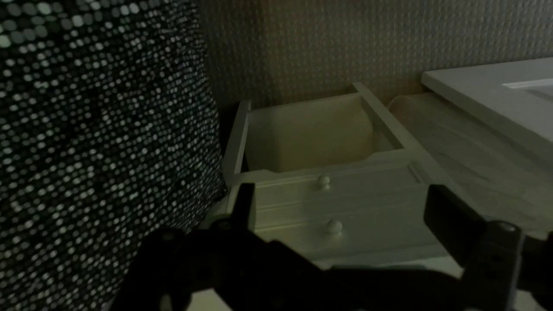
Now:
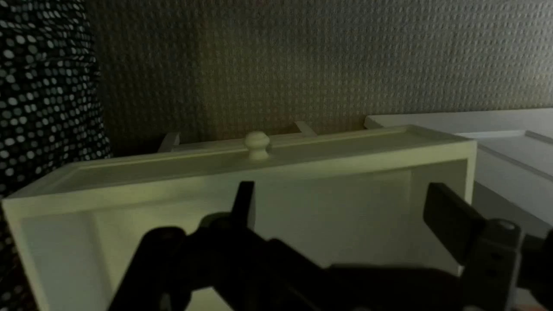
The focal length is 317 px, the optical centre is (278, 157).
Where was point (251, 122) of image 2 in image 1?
[312, 86]
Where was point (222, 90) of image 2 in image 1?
[286, 58]
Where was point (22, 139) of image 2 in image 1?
[177, 101]
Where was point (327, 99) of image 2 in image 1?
[383, 59]
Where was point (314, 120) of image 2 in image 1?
[371, 80]
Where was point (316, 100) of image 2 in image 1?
[373, 60]
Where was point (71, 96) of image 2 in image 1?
[196, 72]
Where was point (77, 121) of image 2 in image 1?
[200, 88]
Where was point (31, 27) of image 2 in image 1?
[175, 30]
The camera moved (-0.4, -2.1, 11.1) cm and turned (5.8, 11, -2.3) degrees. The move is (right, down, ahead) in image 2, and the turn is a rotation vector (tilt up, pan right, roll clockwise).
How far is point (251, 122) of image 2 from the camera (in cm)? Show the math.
In image 1: (312, 86)
Lens distortion: small
Without the rotation = (312, 86) rotated by (-5.8, -11, 2.3) degrees = (253, 119)
Parallax in y = 119 - 122 = -3 px, too small to triangulate
Estimated depth ~ 80.8 cm
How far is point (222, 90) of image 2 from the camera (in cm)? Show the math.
In image 1: (286, 58)
Lens distortion: small
Without the rotation = (286, 58) rotated by (-5.8, -11, 2.3) degrees = (229, 91)
Parallax in x = 229 - 222 = 7 px, too small to triangulate
Estimated depth ~ 76.5 cm
